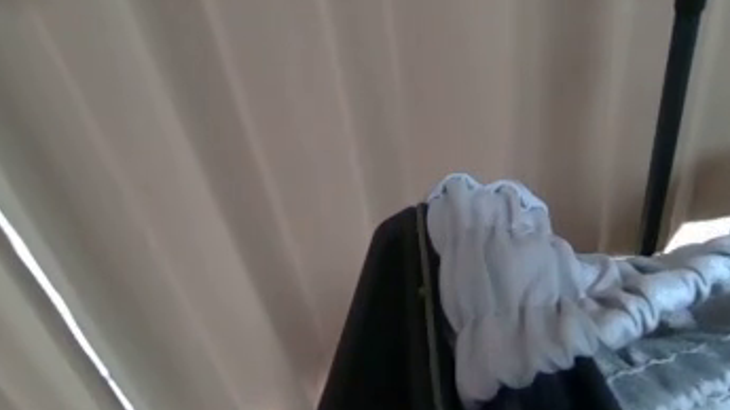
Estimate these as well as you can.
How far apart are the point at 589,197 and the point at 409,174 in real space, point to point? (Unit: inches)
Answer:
Approximately 13.2 in.
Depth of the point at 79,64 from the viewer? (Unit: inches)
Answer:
Approximately 26.8 in.
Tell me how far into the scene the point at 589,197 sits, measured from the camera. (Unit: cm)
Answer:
Approximately 107.0 cm.
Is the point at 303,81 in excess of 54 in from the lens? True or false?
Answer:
False.
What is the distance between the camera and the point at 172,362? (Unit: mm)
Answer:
Approximately 920 mm.
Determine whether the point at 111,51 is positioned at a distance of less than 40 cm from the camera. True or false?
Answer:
False.
